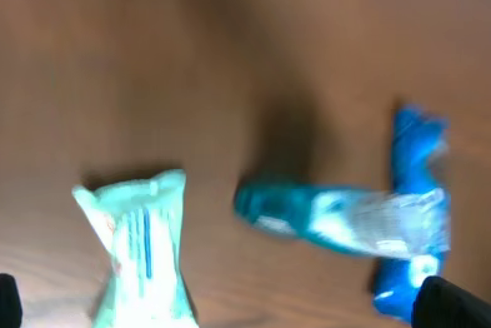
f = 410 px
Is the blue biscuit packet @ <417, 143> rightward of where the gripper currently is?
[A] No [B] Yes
[B]

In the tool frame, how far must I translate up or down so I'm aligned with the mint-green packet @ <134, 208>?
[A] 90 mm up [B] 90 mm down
[B]

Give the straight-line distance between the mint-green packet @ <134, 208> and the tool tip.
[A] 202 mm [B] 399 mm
[A]

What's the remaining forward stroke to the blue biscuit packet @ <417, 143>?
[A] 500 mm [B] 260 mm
[B]

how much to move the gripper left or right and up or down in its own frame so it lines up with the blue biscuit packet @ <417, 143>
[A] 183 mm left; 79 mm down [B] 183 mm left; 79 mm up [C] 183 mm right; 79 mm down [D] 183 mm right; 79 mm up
[C]

